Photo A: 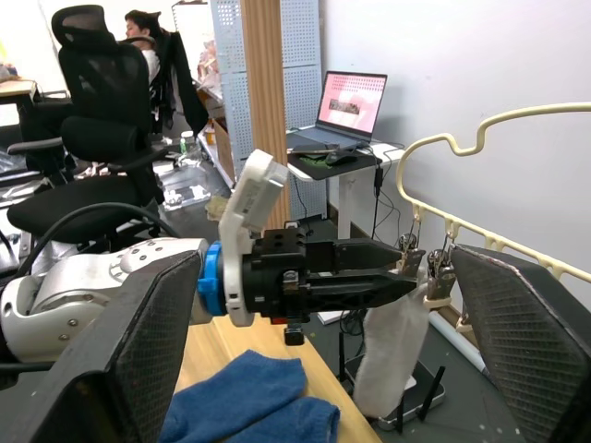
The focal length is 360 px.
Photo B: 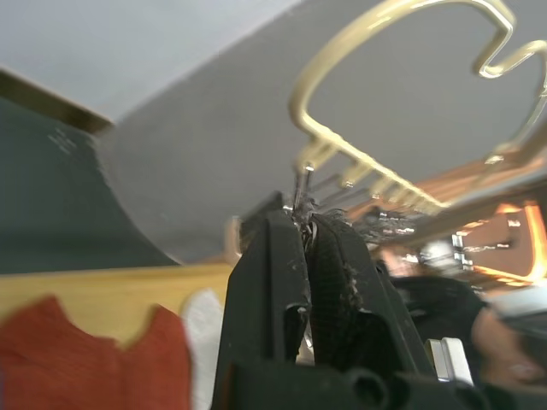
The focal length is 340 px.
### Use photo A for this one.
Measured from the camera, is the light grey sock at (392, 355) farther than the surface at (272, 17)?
Nope

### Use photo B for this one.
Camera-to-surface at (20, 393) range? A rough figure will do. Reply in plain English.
0.22 m from the camera.

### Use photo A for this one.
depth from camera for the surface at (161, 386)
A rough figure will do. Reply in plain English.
Approximately 0.08 m.

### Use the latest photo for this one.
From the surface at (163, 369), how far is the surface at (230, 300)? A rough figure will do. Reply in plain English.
Best guess: 0.31 m.

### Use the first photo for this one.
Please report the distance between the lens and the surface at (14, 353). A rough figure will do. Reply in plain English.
I'd estimate 0.22 m.

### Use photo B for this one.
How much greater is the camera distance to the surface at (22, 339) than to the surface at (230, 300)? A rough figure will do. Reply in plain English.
The surface at (22, 339) is 0.17 m farther back.

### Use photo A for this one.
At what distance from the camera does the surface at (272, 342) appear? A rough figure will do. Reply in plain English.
0.48 m from the camera.

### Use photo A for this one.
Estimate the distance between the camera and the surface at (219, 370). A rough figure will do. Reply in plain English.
The surface at (219, 370) sits about 0.44 m away.

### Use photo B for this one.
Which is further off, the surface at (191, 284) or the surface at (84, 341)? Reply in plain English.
I'd go with the surface at (191, 284).

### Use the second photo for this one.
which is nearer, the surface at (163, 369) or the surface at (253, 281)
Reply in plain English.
Looks like the surface at (253, 281).

